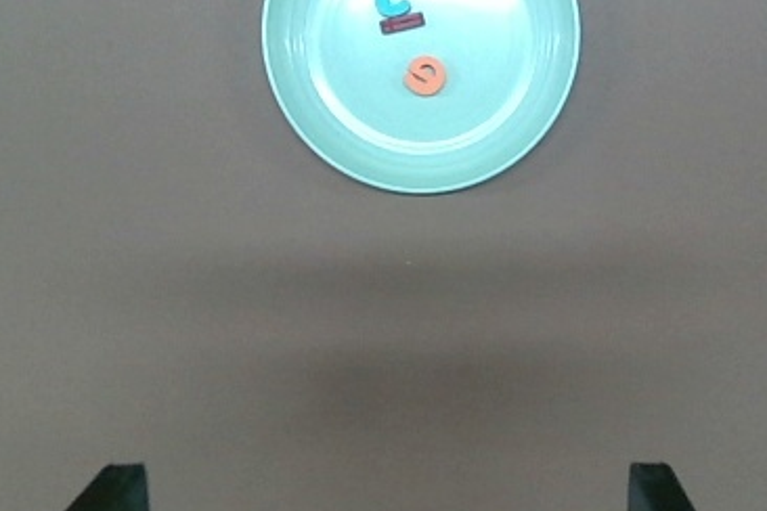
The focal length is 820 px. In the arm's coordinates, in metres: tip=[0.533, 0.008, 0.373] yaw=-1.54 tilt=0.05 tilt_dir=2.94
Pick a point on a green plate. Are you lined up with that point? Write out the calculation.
Green plate: pixel (315, 107)
Where the gripper would land: (433, 193)
Error right in the image ≈ -0.075 m
Error up in the image ≈ 0.056 m
Image right, in the arm's axes = (cos(yaw), sin(yaw)) = (cos(-1.54), sin(-1.54)) = (0.031, -1.000)
Image up, in the arm's axes = (-sin(yaw), cos(yaw)) = (1.000, 0.031)
Move = error right × image right + error up × image up = -0.075 × (0.031, -1.000) + 0.056 × (1.000, 0.031) = (0.054, 0.077) m
New position = tip + move = (0.533, 0.008) + (0.054, 0.077) = (0.587, 0.085) m
Length of the move = √(0.054² + 0.077²) = 0.094 m
Lined up (within 0.02 m)? 0.094 ≥ 0.02, so no
